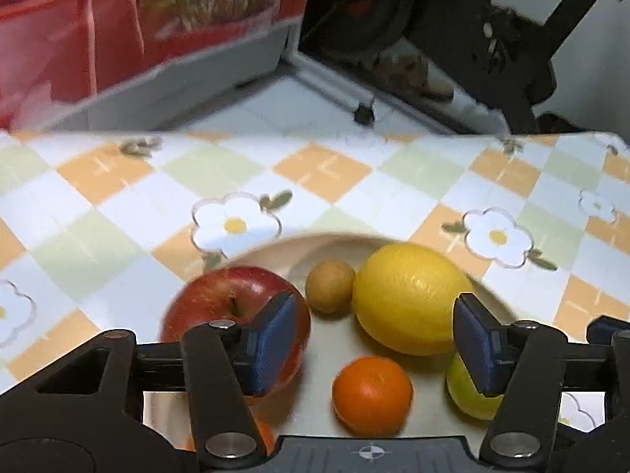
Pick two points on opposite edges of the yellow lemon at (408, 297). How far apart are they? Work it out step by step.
True size ≈ 5.2 cm
Endpoints: (391, 348), (425, 248)
Apparent size = √((425 - 391)² + (348 - 248)²) = 106 px
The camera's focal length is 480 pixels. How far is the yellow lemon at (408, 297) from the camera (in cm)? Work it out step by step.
Depth = focal length × true size / apparent size = 480 × 5.2 / 106 = 23.5 cm
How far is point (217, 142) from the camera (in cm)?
34.5
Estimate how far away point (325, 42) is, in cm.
131.9
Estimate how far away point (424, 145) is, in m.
0.400
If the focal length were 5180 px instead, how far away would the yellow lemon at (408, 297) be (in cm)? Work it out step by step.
Depth = focal length × true size / apparent size = 5180 × 5.2 / 106 = 254.1 cm
